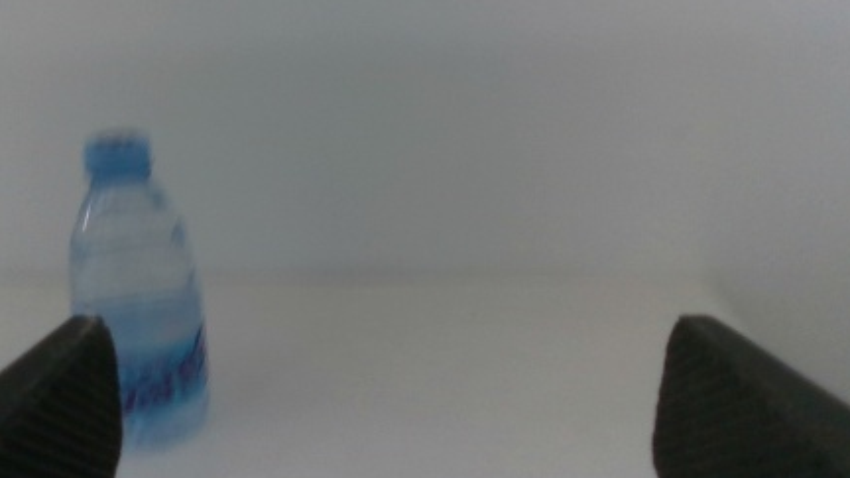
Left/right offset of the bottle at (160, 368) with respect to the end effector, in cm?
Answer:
left 9.6 cm
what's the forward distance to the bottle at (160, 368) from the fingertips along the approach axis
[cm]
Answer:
around 27.5 cm
